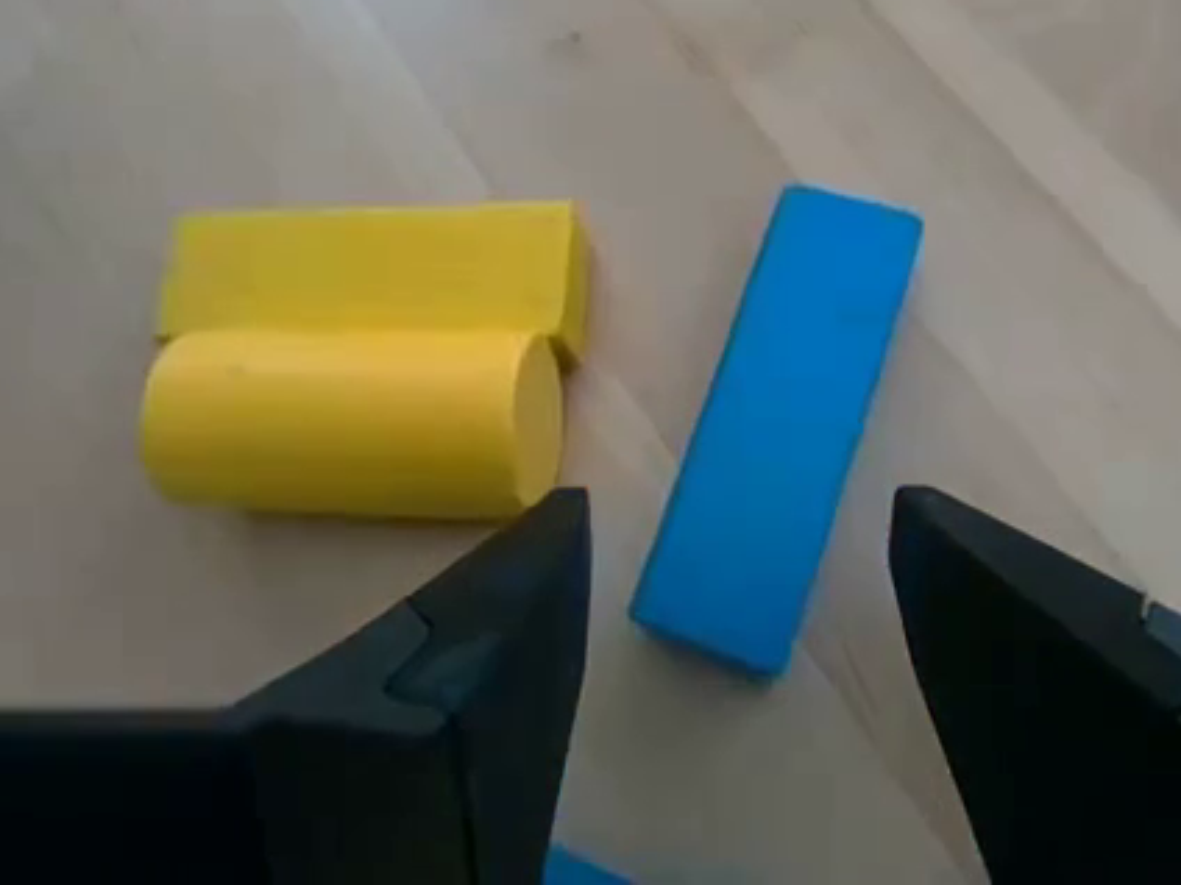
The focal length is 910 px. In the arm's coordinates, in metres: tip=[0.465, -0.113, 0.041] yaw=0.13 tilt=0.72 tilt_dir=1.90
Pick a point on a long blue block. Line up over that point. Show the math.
Long blue block: at (778, 429)
Spot straight below the gripper: (758, 573)
Gap right in the picture ≈ 0.004 m
Gap up in the picture ≈ 0.022 m
Picture right, in the arm's axes = (cos(yaw), sin(yaw)) = (cos(0.13), sin(0.13)) = (0.992, 0.130)
Picture up, in the arm's axes = (-sin(yaw), cos(yaw)) = (-0.130, 0.992)
Move = gap right · picture right + gap up · picture up = 0.004 · (0.992, 0.130) + 0.022 · (-0.130, 0.992) = (0.001, 0.022) m
New position = tip + move = (0.465, -0.113) + (0.001, 0.022) = (0.466, -0.091) m
Distance to move = √(0.001² + 0.022²) = 0.022 m
Lined up before the move (within 0.02 m)? 0.022 ≥ 0.02, so no
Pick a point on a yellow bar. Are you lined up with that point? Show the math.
Yellow bar: at (363, 424)
Spot straight below the gripper: (758, 573)
Gap right in the picture ≈ -0.058 m
Gap up in the picture ≈ 0.021 m
Picture right, in the arm's axes = (cos(yaw), sin(yaw)) = (cos(0.13), sin(0.13)) = (0.992, 0.130)
Picture up, in the arm's axes = (-sin(yaw), cos(yaw)) = (-0.130, 0.992)
Move = gap right · picture right + gap up · picture up = -0.058 · (0.992, 0.130) + 0.021 · (-0.130, 0.992) = (-0.060, 0.013) m
New position = tip + move = (0.465, -0.113) + (-0.060, 0.013) = (0.405, -0.100) m
Distance to move = √((-0.060)² + 0.013²) = 0.061 m
Lined up (within 0.02 m)? 0.061 ≥ 0.02, so no
